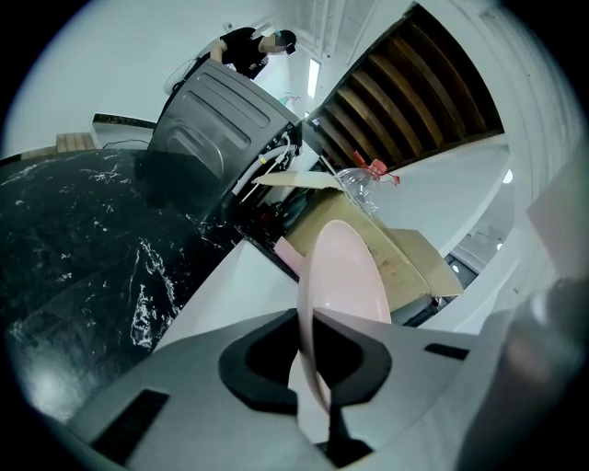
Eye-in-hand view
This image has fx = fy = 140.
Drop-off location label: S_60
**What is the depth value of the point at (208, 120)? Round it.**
37 cm

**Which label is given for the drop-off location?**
The drop-off location label is S_60.

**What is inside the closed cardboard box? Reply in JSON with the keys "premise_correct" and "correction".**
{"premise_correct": false, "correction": "The cardboard box is open, with its flaps spread out."}

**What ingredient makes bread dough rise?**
Yeast

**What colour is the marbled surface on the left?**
Black with white veins

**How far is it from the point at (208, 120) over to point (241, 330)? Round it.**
65 cm

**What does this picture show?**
A gripper holds a pink, rounded object in front of an open cardboard box, with a black marbled surface to the left and a person in dark clothes in the background.

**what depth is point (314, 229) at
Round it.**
42 cm

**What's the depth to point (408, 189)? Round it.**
126 cm

